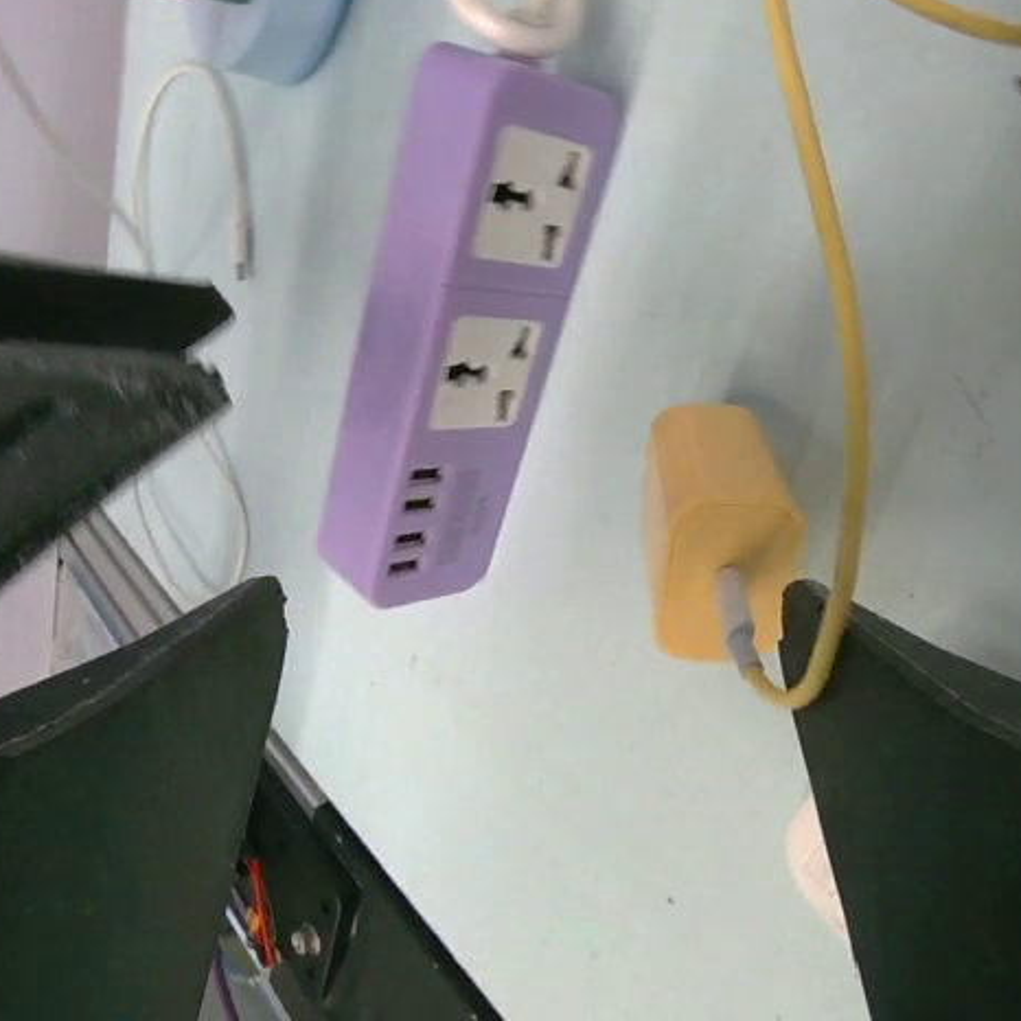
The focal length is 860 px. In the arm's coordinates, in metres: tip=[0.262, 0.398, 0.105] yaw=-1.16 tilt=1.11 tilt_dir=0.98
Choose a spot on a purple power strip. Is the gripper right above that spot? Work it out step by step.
Purple power strip: at (507, 156)
Going straight down, the gripper lands at: (652, 566)
Offset right in the picture: about -0.052 m
Offset up in the picture: about 0.097 m
Picture right, in the arm's axes = (cos(yaw), sin(yaw)) = (cos(-1.16), sin(-1.16)) = (0.399, -0.917)
Picture up, in the arm's axes = (-sin(yaw), cos(yaw)) = (0.917, 0.399)
Move = offset right * picture right + offset up * picture up = -0.052 * (0.399, -0.917) + 0.097 * (0.917, 0.399) = (0.068, 0.086) m
Goal = tip + move = (0.262, 0.398) + (0.068, 0.086) = (0.330, 0.484) m
Distance to move = sqrt(0.068^2 + 0.086^2) = 0.110 m
Lined up (within 0.02 m)? 0.110 >= 0.02, so no
